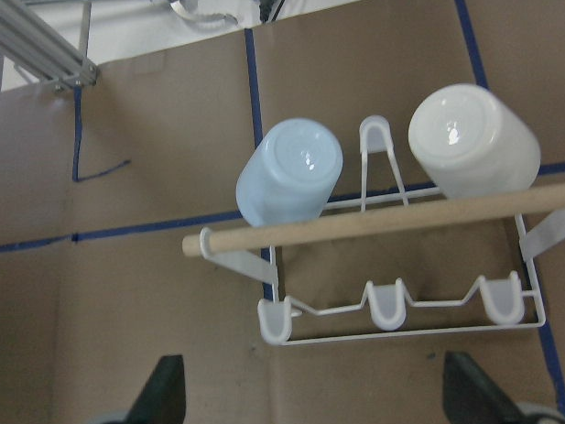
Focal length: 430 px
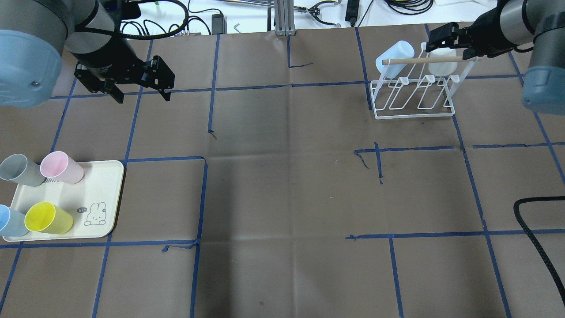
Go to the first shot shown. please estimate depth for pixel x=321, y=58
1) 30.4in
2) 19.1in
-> 2
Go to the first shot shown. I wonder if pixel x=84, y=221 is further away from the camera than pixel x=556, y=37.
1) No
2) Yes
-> 2
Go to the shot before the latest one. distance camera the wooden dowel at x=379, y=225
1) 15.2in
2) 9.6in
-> 2
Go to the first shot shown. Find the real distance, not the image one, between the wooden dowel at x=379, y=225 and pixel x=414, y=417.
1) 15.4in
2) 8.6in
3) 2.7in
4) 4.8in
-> 2
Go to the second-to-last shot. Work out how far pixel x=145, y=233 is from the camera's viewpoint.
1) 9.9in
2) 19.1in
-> 2
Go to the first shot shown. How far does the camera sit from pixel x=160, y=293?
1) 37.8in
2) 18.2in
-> 2
